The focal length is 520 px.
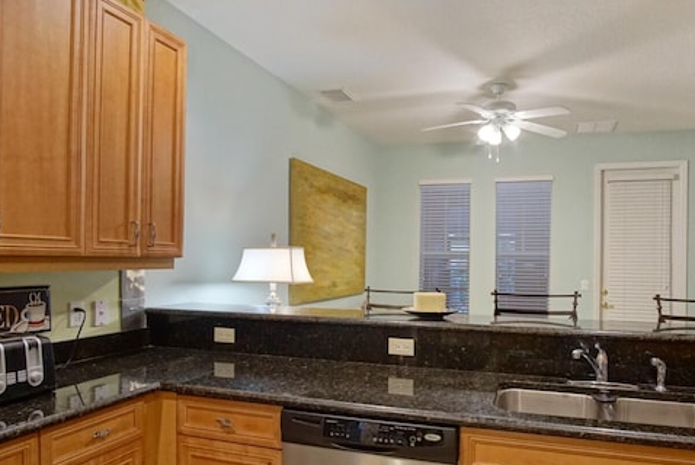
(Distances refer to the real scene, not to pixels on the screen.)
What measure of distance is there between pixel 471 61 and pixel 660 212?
10.1 ft

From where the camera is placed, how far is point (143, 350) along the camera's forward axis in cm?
262

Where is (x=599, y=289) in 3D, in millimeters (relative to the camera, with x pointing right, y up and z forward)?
(2670, -607, 5250)

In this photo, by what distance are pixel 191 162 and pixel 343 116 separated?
7.19 ft

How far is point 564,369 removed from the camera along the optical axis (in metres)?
1.99

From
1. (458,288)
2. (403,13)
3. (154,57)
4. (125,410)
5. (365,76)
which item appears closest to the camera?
(125,410)

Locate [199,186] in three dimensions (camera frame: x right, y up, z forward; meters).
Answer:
(-0.85, 0.26, 3.10)

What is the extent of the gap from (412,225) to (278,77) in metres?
2.69

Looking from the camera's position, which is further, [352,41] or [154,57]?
[352,41]

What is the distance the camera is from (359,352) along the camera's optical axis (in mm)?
2324

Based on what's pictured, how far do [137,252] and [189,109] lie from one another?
109cm

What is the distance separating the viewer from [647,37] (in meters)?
2.99

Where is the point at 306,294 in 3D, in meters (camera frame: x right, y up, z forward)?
(-0.32, -0.49, 4.12)

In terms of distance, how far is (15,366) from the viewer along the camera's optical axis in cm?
173

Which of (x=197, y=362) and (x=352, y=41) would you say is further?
(x=352, y=41)

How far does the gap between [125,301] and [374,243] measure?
12.5 ft

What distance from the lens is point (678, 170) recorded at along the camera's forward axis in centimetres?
508

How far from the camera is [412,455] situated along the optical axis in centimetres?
160

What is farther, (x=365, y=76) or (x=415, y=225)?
(x=415, y=225)

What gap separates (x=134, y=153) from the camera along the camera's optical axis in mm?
2239

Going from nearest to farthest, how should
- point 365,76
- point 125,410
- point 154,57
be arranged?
point 125,410 < point 154,57 < point 365,76

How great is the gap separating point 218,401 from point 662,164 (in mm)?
5056

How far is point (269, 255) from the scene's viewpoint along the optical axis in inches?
120
